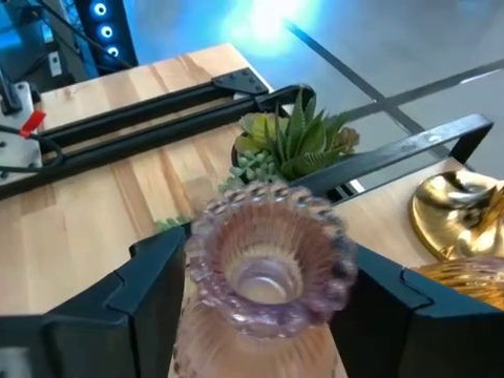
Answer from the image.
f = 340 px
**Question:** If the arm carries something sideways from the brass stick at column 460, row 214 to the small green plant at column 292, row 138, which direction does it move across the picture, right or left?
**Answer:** left

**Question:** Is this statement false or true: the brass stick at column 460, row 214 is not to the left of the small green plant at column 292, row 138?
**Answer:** true

